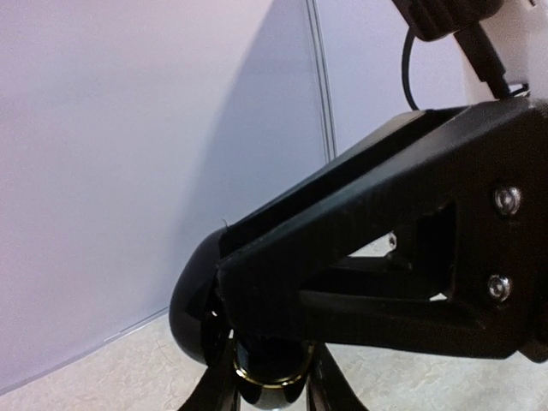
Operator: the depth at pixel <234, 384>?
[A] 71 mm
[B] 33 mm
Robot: [A]
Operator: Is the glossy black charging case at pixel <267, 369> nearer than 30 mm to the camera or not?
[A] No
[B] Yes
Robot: [A]
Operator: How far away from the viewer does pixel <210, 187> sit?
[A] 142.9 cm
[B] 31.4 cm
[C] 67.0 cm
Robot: [C]
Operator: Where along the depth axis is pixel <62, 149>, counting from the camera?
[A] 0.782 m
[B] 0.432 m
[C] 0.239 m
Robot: [B]
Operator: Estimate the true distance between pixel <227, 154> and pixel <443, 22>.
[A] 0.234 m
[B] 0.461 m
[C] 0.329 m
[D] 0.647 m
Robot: [D]
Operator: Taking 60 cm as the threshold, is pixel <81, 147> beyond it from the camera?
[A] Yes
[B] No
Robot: [B]
